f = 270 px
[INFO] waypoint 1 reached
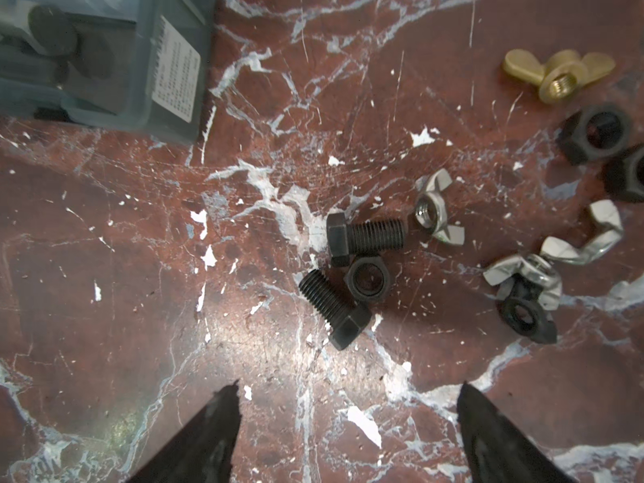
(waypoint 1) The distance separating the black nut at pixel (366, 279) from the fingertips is 7cm.
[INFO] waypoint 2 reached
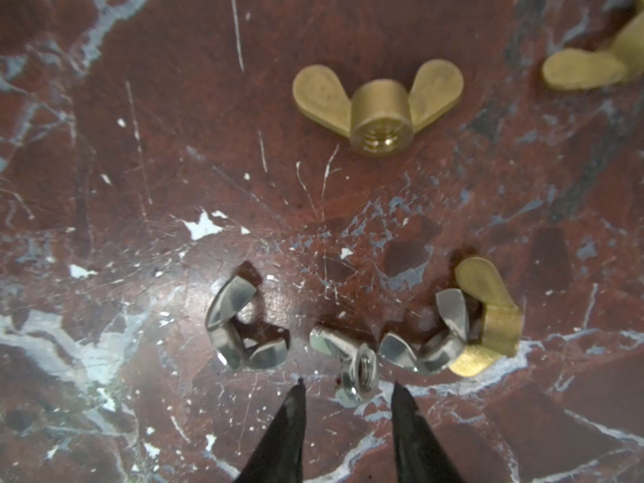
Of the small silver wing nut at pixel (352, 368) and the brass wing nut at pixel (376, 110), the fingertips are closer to the small silver wing nut.
